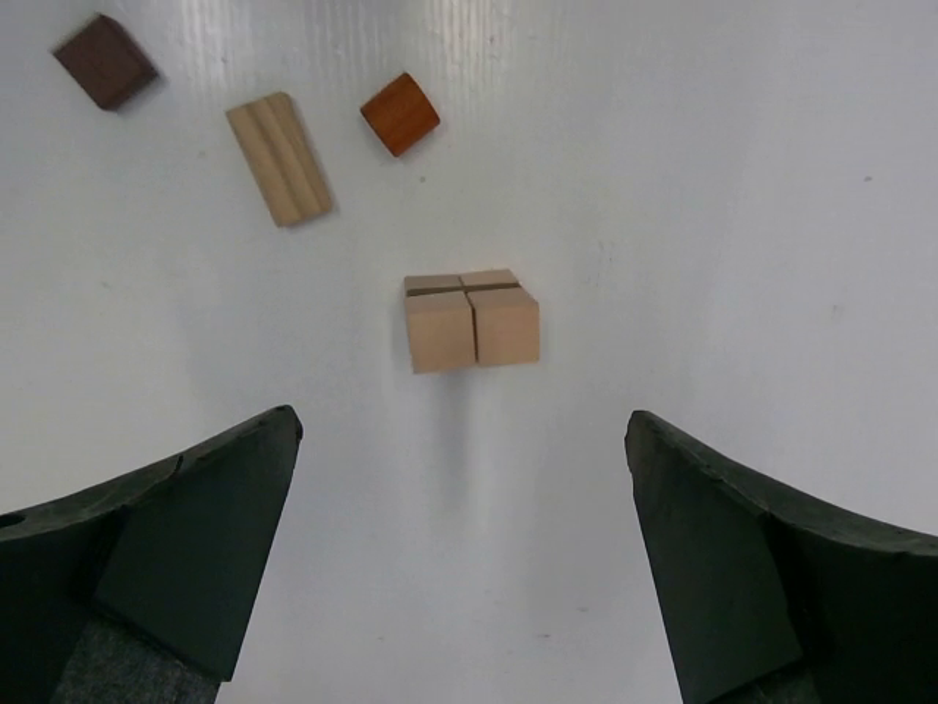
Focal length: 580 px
* **the dark reddish-brown block near <103, 57> distance (gripper tips):** 0.25 metres
